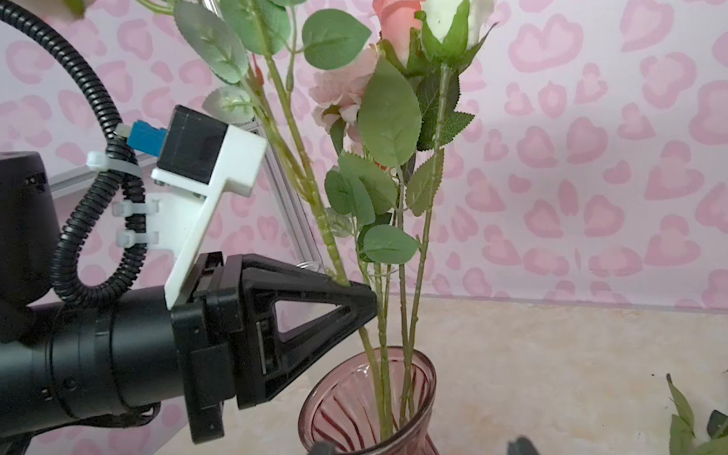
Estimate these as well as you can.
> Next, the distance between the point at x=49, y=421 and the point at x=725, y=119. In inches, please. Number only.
26.0
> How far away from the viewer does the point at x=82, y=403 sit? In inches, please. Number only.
8.8
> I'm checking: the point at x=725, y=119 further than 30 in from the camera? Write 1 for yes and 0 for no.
0
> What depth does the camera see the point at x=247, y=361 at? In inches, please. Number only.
9.1
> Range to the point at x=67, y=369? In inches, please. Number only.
8.6
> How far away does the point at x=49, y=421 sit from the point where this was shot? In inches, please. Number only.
8.8
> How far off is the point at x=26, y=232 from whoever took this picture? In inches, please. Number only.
8.3
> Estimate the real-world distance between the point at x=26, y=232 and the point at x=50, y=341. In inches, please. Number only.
1.9
